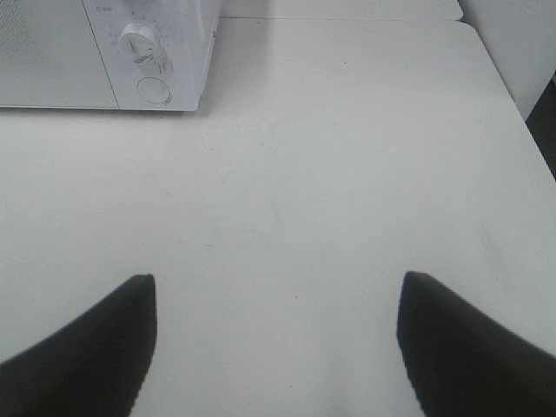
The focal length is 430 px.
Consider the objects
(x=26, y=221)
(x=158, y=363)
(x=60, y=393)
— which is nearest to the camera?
(x=60, y=393)

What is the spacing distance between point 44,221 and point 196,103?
203 millimetres

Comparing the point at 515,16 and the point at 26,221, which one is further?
the point at 515,16

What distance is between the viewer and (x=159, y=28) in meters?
0.43

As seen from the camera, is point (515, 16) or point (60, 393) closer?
point (60, 393)

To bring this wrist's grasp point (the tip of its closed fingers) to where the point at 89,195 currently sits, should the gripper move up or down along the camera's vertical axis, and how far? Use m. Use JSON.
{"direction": "up", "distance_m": 0.028}

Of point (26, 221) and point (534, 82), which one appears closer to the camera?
point (26, 221)

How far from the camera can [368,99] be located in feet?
1.84

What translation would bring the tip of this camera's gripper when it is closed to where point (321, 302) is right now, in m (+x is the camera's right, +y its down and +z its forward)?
(0.039, 0.066, 0.259)

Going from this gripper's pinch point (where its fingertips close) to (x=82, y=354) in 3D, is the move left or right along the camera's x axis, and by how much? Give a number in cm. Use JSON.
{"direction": "left", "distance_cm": 3.5}

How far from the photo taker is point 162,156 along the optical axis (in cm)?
48.8

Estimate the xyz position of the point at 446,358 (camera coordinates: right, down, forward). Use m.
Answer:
(0.036, 0.036, 0.094)

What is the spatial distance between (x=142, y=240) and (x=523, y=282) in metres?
0.35

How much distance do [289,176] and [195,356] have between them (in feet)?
0.68

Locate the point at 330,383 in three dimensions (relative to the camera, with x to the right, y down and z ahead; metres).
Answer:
(0.041, 0.148, 0.338)

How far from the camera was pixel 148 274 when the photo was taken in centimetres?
38.9

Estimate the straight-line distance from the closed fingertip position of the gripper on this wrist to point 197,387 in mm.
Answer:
253

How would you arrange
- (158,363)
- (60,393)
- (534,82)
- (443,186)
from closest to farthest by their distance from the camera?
(60,393), (158,363), (443,186), (534,82)

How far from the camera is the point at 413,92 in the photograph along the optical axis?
0.57 m

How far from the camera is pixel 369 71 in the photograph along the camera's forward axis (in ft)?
1.96

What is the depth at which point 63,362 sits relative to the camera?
0.07m

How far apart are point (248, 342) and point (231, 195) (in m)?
0.16

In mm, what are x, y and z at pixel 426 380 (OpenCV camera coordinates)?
(35, 45, 104)

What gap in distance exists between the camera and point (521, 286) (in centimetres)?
39.4

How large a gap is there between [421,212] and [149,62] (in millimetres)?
324

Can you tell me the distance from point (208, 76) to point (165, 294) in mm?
315

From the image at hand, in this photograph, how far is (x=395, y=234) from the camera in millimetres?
426
